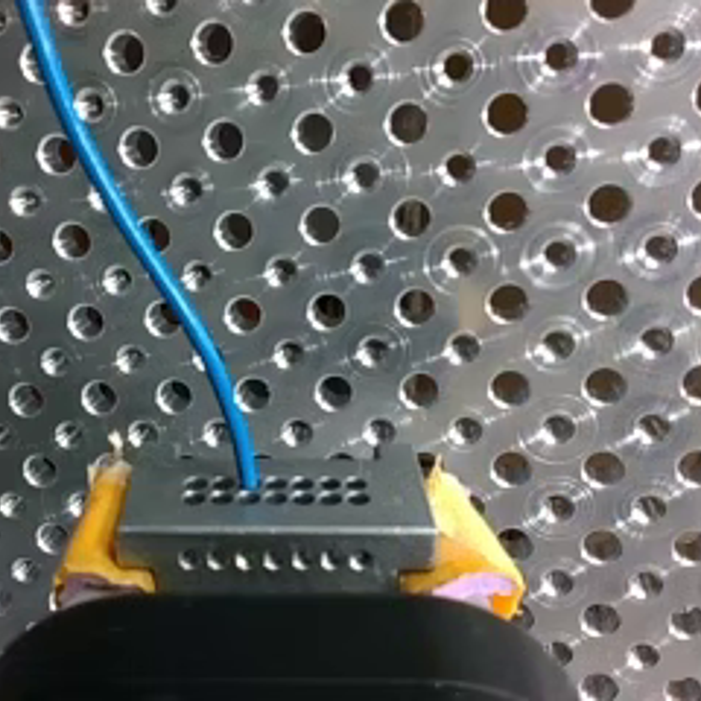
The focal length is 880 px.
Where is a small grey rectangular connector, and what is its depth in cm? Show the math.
Location: (331, 530)
Edges: (117, 530), (429, 518)
Apparent span = √((429 - 117)² + (530 - 518)²) = 312 px
Actual span ≈ 4.3 cm
Depth = focal length × actual span / apparent span = 880 × 4.3 / 312 = 12.1 cm
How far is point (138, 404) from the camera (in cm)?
22.1
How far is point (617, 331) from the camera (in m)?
0.192
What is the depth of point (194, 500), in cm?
12.8
